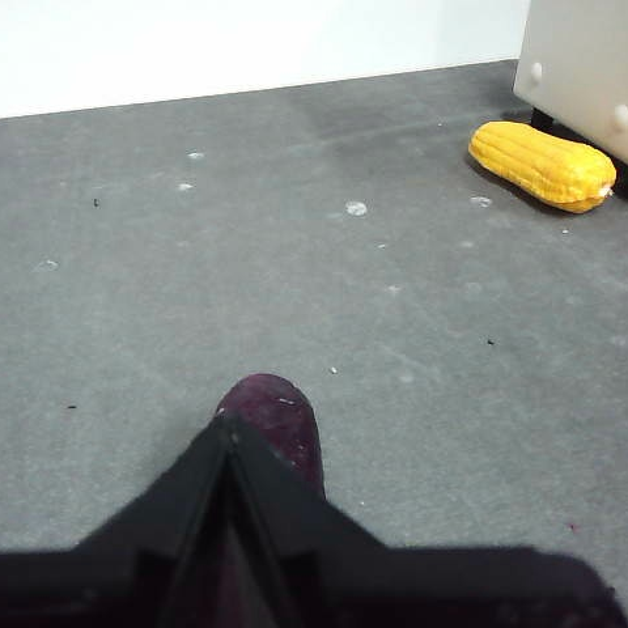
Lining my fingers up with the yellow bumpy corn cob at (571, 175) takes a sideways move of 0.226 meters to the right.
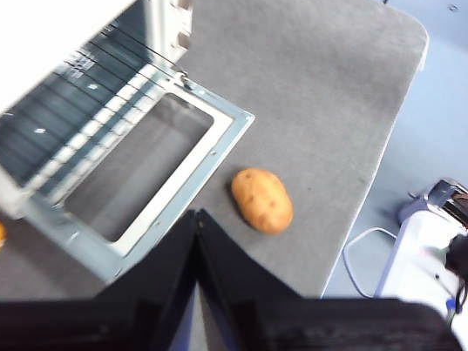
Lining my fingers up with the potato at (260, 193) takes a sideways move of 0.080 meters to the right.
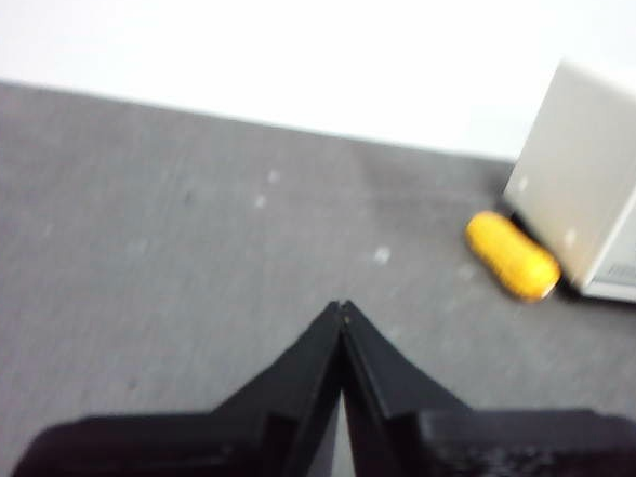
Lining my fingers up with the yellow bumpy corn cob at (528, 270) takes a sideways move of 0.177 meters to the right.
